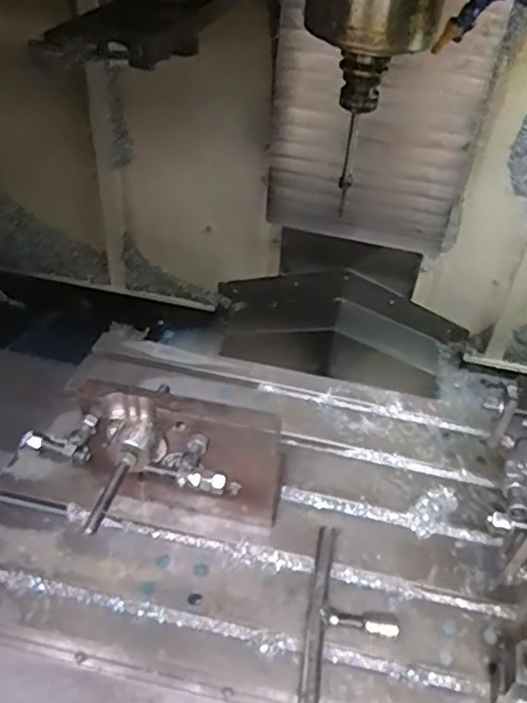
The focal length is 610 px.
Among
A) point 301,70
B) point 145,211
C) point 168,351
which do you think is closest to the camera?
point 168,351

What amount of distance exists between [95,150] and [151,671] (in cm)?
124.3

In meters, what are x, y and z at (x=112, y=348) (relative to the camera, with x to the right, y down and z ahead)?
(-0.271, -0.006, 1.115)

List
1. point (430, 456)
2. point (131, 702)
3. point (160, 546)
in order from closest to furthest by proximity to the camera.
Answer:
point (131, 702) → point (160, 546) → point (430, 456)

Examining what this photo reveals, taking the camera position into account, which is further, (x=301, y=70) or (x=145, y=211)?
(x=145, y=211)

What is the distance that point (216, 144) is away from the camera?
1.443m

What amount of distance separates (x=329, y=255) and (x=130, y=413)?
92.9 centimetres

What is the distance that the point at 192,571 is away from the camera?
0.784 metres

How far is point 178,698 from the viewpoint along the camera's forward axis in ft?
2.439

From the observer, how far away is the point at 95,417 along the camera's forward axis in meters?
0.787

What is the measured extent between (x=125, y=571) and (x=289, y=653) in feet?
0.773

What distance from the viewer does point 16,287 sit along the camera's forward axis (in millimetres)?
1930

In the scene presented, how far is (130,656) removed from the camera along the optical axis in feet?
2.476

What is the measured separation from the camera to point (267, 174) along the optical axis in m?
1.474

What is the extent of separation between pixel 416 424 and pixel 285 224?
745 mm

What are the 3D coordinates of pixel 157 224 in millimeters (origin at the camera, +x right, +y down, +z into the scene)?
(-282, -341, 1661)

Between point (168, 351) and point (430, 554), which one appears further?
point (168, 351)

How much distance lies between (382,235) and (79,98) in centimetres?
78.4

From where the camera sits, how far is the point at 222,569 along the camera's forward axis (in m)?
0.807

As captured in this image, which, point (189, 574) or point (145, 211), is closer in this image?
point (189, 574)

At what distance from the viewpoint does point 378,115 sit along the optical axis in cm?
121.2

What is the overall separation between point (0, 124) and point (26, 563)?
1.198 meters

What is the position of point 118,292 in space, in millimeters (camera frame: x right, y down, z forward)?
(-421, -174, 1808)
